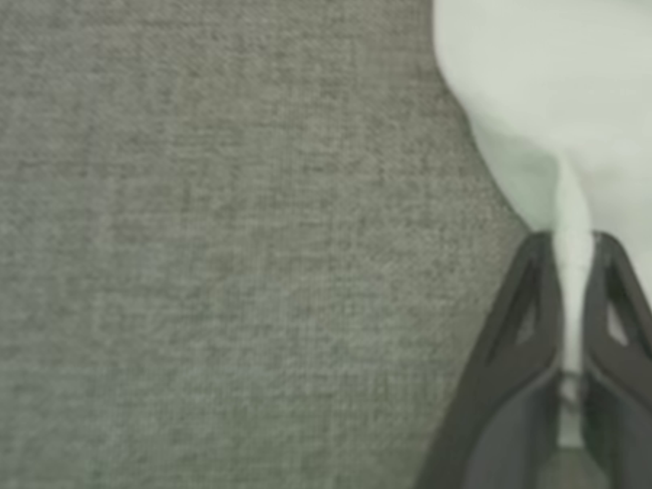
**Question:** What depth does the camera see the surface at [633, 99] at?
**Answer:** 10.2 cm or so.

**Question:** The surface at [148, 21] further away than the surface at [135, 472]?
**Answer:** Yes

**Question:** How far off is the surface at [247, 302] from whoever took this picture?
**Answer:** 10.2 cm from the camera.

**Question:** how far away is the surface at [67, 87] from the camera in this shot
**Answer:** Maybe 11.8 cm.

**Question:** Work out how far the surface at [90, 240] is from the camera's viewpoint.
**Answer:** Estimated at 10.8 cm.

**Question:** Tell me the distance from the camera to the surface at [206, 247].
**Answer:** Depth: 10.5 cm.

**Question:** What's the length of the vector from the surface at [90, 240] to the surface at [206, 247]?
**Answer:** About 1.5 cm.

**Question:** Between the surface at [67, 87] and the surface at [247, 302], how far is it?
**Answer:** It's about 4.4 cm.

